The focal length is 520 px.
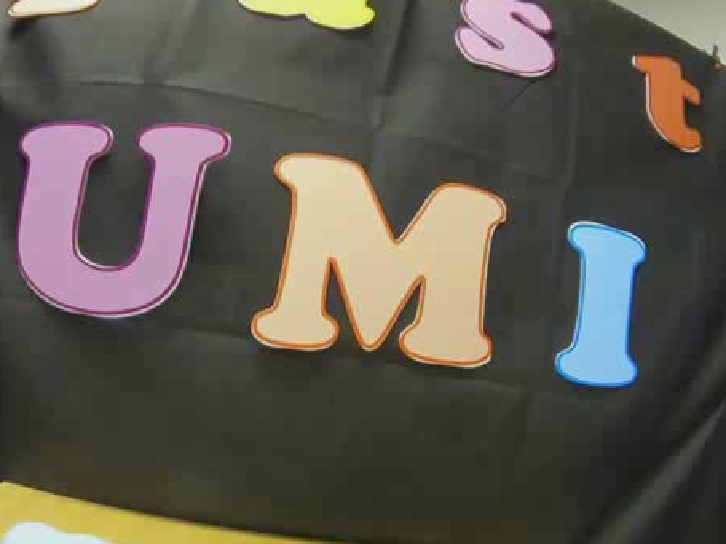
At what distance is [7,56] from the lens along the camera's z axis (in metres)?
0.589

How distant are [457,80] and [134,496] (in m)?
0.857

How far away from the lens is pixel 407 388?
26.72 inches

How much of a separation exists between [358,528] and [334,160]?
1.993 feet

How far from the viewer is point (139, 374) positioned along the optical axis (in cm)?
63.4

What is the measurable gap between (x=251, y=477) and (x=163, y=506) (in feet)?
0.488

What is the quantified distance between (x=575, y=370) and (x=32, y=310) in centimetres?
80.2

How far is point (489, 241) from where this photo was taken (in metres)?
0.706

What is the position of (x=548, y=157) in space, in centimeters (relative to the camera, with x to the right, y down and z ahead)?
(28.4, -21.4, 74.5)

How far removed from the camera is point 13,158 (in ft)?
1.958

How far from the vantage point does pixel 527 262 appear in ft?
2.371

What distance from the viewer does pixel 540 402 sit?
0.706 m

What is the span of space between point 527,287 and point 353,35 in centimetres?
49.1

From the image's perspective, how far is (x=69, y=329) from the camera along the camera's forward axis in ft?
2.034

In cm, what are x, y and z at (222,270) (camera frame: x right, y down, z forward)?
(-18.3, -0.7, 65.5)

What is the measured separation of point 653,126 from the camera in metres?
0.786

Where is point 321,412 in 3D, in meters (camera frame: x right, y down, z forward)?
(-0.056, 0.215, 0.666)

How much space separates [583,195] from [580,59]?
0.986ft
